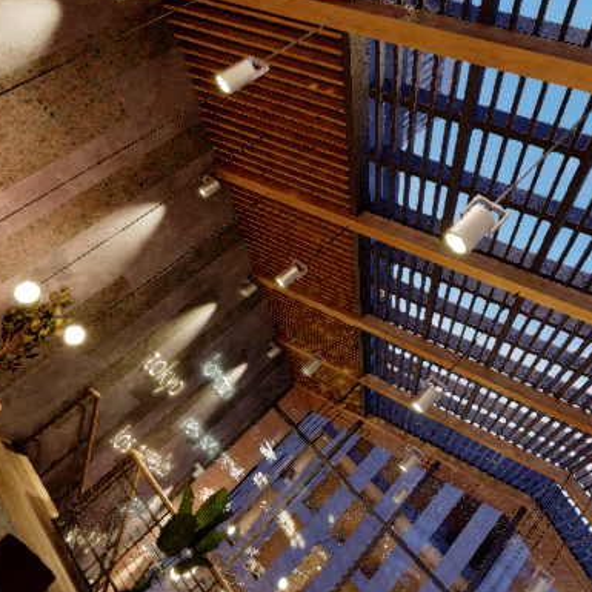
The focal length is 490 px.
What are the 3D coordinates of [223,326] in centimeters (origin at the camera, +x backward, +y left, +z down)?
(-945, 128, 49)

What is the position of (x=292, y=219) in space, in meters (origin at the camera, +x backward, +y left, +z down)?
(-6.78, 0.02, -1.10)

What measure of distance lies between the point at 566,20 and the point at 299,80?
2.47 metres

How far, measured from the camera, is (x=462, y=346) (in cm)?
775

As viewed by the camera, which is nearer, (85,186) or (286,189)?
(85,186)

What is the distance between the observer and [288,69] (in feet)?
14.8

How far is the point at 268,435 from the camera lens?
49.2 feet

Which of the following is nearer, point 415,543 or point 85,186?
point 85,186

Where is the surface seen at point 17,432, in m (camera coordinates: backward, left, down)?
(-7.51, 3.74, 1.78)

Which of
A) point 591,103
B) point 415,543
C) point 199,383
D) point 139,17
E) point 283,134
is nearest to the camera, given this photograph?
point 591,103

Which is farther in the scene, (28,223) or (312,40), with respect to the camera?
(28,223)

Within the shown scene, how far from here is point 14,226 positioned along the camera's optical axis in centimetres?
534

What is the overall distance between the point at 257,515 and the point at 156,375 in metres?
25.8

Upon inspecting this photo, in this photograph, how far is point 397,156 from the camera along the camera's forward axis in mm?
5091

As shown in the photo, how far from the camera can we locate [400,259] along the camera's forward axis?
6.33 meters

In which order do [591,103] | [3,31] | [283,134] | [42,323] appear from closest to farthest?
[591,103] < [3,31] < [283,134] < [42,323]

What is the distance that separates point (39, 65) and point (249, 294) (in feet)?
16.6

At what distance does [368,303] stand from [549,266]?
3241 millimetres

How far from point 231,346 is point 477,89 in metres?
7.44

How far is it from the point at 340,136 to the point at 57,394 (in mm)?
5471

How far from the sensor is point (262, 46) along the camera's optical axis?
444cm

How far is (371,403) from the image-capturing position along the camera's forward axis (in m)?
12.7

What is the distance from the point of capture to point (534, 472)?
10829 millimetres
